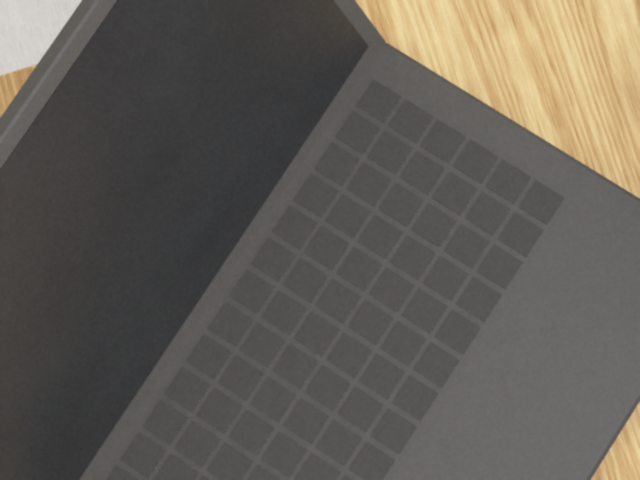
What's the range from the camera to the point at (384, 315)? 0.749 meters
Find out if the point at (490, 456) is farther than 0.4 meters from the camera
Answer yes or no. yes
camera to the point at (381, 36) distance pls 0.768 meters
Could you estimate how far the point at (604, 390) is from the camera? 0.738 meters
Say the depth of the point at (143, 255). 0.698 meters
